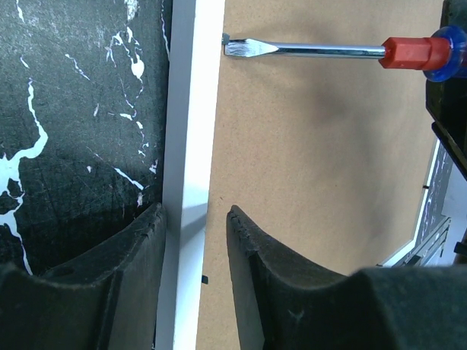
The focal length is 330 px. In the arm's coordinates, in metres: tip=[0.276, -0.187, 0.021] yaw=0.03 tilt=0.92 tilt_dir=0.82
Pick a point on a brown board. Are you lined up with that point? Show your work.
Brown board: pixel (325, 140)
Going straight down, the gripper lands at: (194, 209)
Offset right in the image ≈ 0.127 m
Offset up in the image ≈ 0.015 m
Image right, in the arm's axes = (cos(yaw), sin(yaw)) = (cos(0.03), sin(0.03)) = (1.000, 0.030)
Image up, in the arm's axes = (-sin(yaw), cos(yaw)) = (-0.030, 1.000)
Move = offset right * image right + offset up * image up = 0.127 * (1.000, 0.030) + 0.015 * (-0.030, 1.000) = (0.127, 0.019) m
Goal = tip + move = (0.276, -0.187) + (0.127, 0.019) = (0.403, -0.168) m
Length of the move = sqrt(0.127^2 + 0.019^2) = 0.128 m
Lined up (within 0.02 m)? 0.128 >= 0.02, so no
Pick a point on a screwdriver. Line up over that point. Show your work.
Screwdriver: pixel (439, 53)
Going straight down, the gripper lands at: (194, 209)
Offset right in the image ≈ 0.087 m
Offset up in the image ≈ 0.068 m
Image right, in the arm's axes = (cos(yaw), sin(yaw)) = (cos(0.03), sin(0.03)) = (1.000, 0.030)
Image up, in the arm's axes = (-sin(yaw), cos(yaw)) = (-0.030, 1.000)
Move = offset right * image right + offset up * image up = 0.087 * (1.000, 0.030) + 0.068 * (-0.030, 1.000) = (0.085, 0.071) m
Goal = tip + move = (0.276, -0.187) + (0.085, 0.071) = (0.361, -0.116) m
Length of the move = sqrt(0.085^2 + 0.071^2) = 0.111 m
Already lined up (within 0.02 m)? 0.111 >= 0.02, so no
